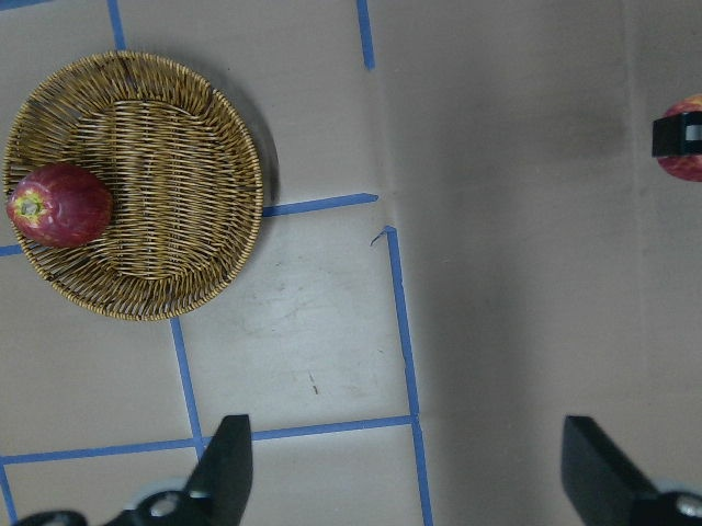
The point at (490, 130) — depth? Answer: It's 485 mm away.
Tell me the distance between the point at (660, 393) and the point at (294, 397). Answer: Around 373 mm, point to point.
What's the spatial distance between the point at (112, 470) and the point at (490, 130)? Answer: It comes to 532 mm.
